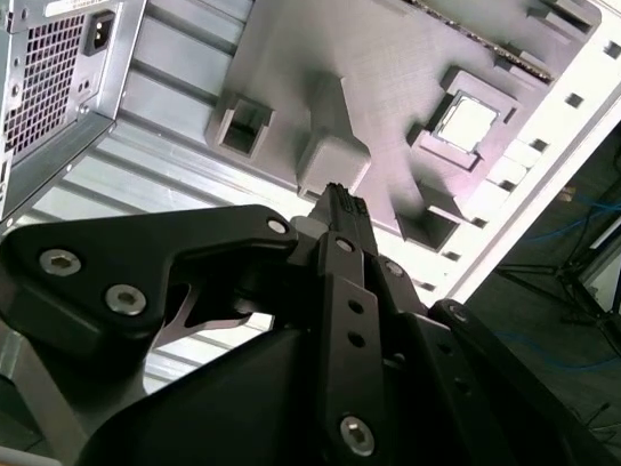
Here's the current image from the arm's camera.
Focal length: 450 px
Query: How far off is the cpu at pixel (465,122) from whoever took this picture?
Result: 33.3 cm from the camera.
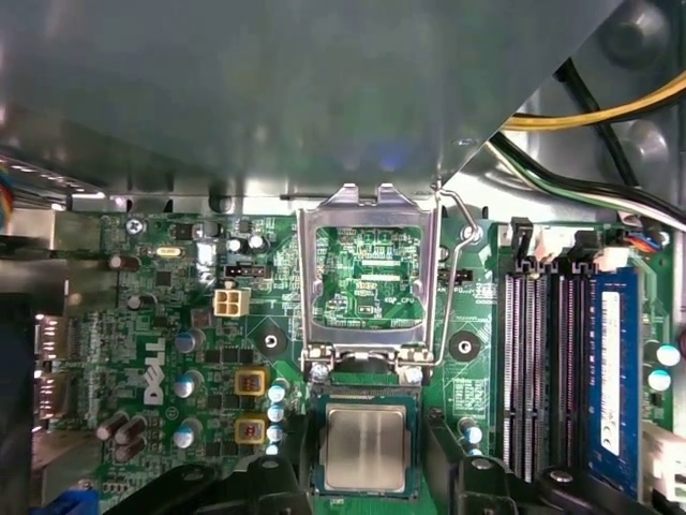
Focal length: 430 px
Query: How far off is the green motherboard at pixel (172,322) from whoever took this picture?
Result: 16.8 cm from the camera.
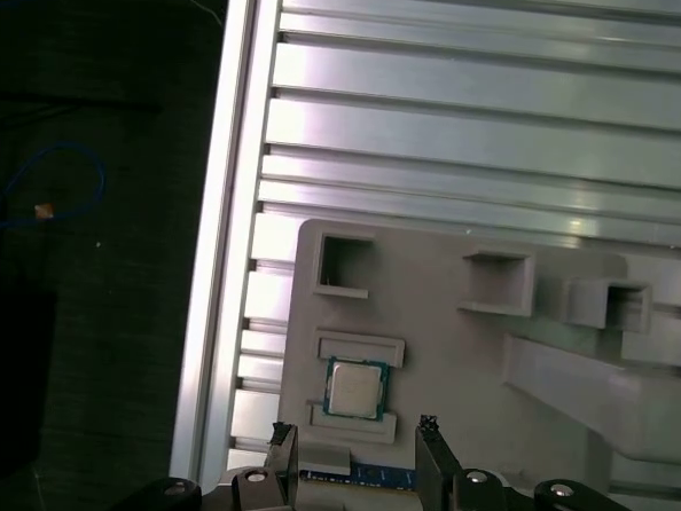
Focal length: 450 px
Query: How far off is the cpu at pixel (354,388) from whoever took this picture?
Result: 28.0 cm from the camera.
